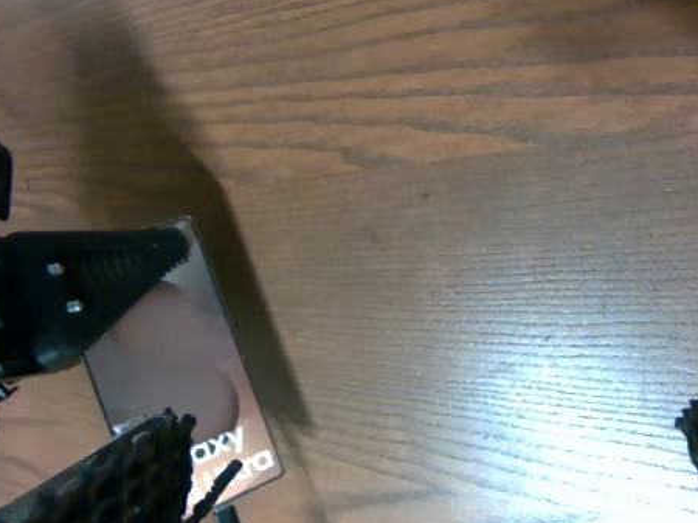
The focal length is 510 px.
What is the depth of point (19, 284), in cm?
23.9
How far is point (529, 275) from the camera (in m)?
0.239
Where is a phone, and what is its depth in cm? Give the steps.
Pixel: (166, 363)
Edges: (99, 398), (236, 348)
Span in pixels = √((236 − 99)² + (398 − 348)²) = 146 px
Actual span ≈ 7.9 cm
Depth = focal length × actual span ÷ span in pixels = 510 × 7.9 ÷ 146 = 27.6 cm
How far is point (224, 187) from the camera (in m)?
0.313
